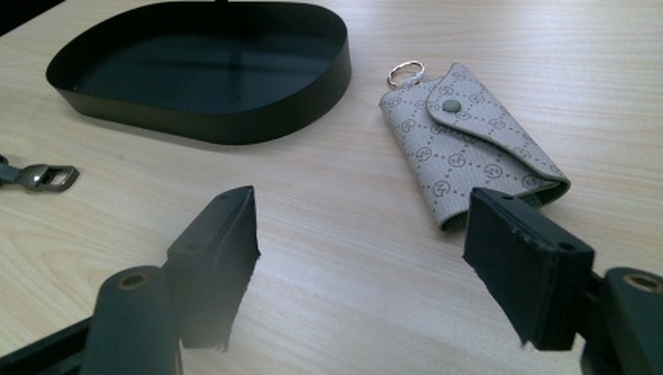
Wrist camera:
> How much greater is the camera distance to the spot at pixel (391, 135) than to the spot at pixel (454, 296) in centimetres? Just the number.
7.1
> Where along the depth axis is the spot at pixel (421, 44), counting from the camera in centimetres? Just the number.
28.8
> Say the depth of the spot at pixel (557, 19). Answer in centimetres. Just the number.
27.8
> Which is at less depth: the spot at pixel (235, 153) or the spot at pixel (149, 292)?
spot at pixel (149, 292)
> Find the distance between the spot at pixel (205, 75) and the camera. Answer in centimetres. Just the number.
30.8
